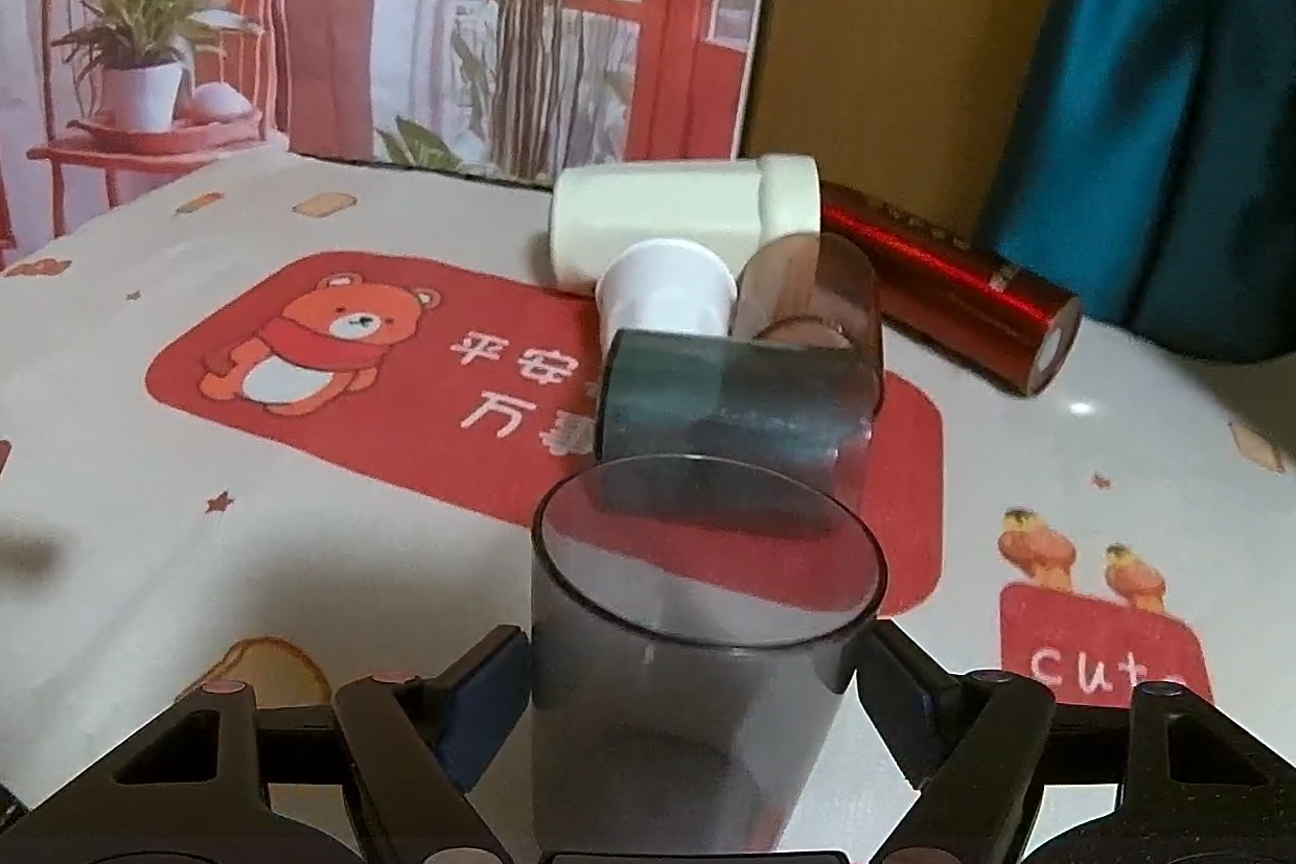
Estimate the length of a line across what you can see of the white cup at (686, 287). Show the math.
Actual size ≈ 6.0 cm
Edges: (596, 298), (735, 282)
Apparent size = √((735 - 596)² + (298 - 282)²) = 140 px
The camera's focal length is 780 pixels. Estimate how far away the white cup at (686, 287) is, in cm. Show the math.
Distance from the camera = focal length · actual size / apparent size = 780 · 6.0 / 140 = 33.4 cm
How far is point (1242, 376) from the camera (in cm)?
45.8
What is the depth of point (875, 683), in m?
0.119
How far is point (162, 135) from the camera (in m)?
0.695
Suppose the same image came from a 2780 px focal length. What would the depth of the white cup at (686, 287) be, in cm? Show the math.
Distance from the camera = focal length · actual size / apparent size = 2780 · 6.0 / 140 = 119.1 cm
